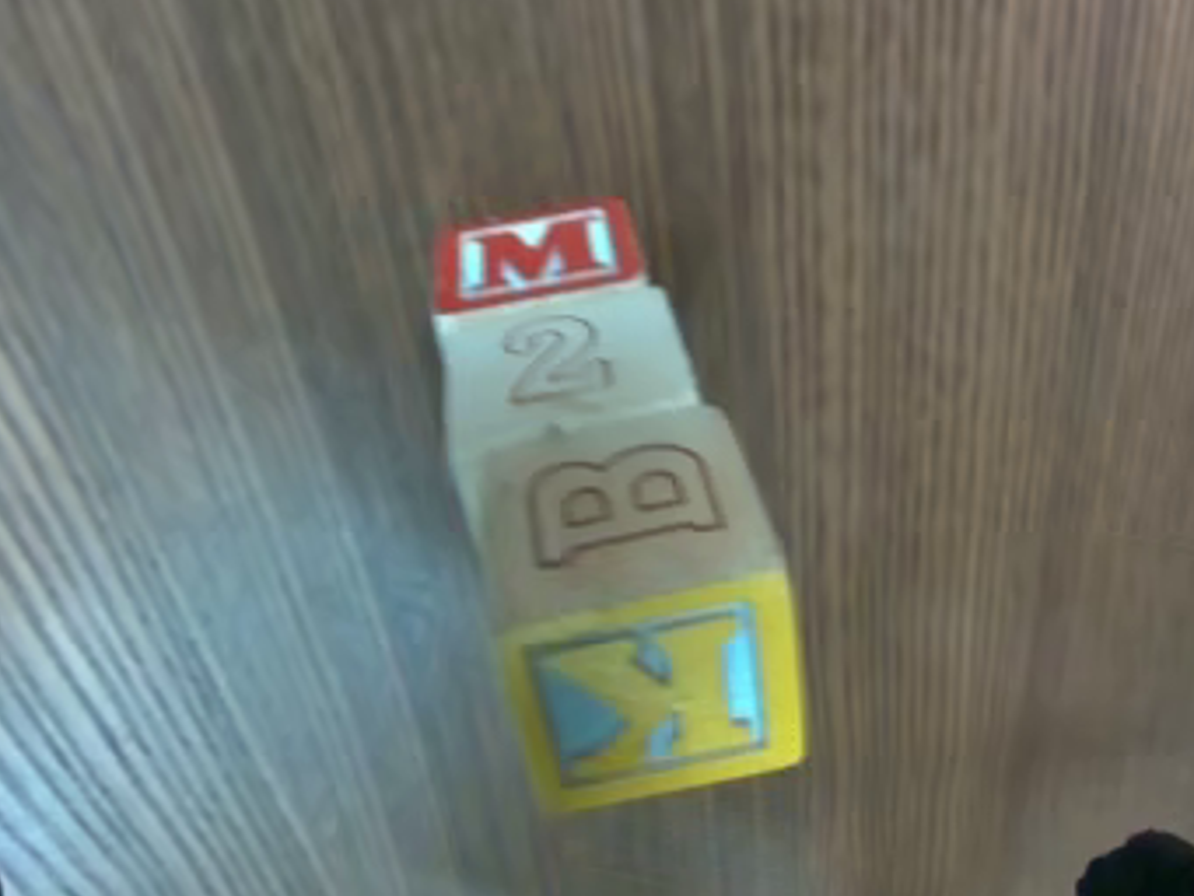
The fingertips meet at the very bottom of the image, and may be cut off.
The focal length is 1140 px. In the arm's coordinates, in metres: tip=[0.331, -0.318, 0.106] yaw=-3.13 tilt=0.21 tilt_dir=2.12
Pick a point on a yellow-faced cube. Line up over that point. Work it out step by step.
Yellow-faced cube: at (635, 561)
Spot straight below the gripper: (532, 687)
Offset right in the image ≈ 0.011 m
Offset up in the image ≈ 0.010 m
Image right, in the arm's axes = (cos(yaw), sin(yaw)) = (cos(-3.13), sin(-3.13)) = (-1.000, -0.012)
Image up, in the arm's axes = (-sin(yaw), cos(yaw)) = (0.012, -1.000)
Move = offset right * image right + offset up * image up = 0.011 * (-1.000, -0.012) + 0.010 * (0.012, -1.000) = (-0.011, -0.010) m
Goal = tip + move = (0.331, -0.318) + (-0.011, -0.010) = (0.320, -0.328) m
Distance to move = sqrt((-0.011)^2 + (-0.010)^2) = 0.015 m
Lined up before moving (within 0.02 m)? 0.015 < 0.02, so yes
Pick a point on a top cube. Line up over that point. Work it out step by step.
Top cube: at (565, 250)
Spot straight below the gripper: (532, 687)
Offset right in the image ≈ 0.011 m
Offset up in the image ≈ 0.012 m
Image right, in the arm's axes = (cos(yaw), sin(yaw)) = (cos(-3.13), sin(-3.13)) = (-1.000, -0.012)
Image up, in the arm's axes = (-sin(yaw), cos(yaw)) = (0.012, -1.000)
Move = offset right * image right + offset up * image up = 0.011 * (-1.000, -0.012) + 0.012 * (0.012, -1.000) = (-0.011, -0.012) m
Goal = tip + move = (0.331, -0.318) + (-0.011, -0.012) = (0.320, -0.330) m
Distance to move = sqrt((-0.011)^2 + (-0.012)^2) = 0.016 m
Lined up before moving (within 0.02 m)? 0.016 < 0.02, so yes
